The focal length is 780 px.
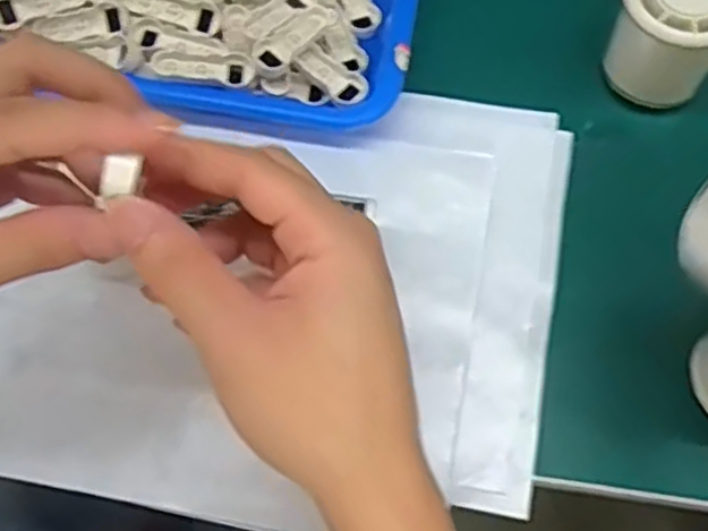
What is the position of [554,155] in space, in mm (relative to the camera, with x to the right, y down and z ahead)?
(105, -58, 408)

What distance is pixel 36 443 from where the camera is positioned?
366 millimetres

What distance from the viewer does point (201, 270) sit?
237 mm

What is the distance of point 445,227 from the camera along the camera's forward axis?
0.394 meters

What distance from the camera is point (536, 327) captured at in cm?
37.8

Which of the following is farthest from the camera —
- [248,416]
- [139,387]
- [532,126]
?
[532,126]

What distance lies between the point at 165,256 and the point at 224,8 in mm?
225

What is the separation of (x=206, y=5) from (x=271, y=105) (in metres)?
0.067

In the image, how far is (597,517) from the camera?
3.209 feet

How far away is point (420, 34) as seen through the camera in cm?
41.2

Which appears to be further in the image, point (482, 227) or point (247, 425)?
point (482, 227)

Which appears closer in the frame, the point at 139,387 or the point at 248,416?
the point at 248,416

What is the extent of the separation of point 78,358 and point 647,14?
1.040 ft

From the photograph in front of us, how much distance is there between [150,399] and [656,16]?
0.300 meters

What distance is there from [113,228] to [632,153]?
27.9 cm

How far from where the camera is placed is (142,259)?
9.35 inches

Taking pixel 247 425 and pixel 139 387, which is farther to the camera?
pixel 139 387

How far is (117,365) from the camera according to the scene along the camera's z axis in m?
0.376

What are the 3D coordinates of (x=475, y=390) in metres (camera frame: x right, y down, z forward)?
(0.057, 0.058, 0.369)

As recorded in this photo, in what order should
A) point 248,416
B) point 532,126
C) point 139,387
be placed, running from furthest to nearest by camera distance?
point 532,126 → point 139,387 → point 248,416

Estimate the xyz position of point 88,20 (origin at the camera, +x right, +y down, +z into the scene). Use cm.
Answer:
(-14.1, -13.1, 41.4)

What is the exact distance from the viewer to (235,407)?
0.236 m

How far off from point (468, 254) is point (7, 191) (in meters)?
0.211
